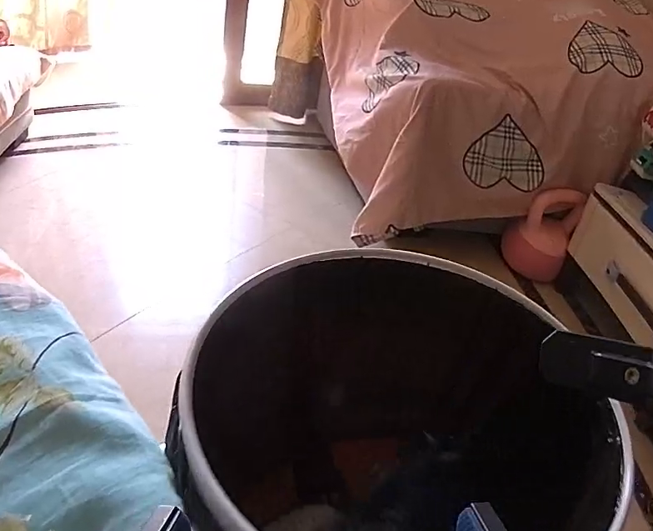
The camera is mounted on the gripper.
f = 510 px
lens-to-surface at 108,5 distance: 282.0 cm
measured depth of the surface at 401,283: 28.9 cm
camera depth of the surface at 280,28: 185.6 cm
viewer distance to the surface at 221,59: 211.3 cm
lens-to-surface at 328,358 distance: 29.6 cm
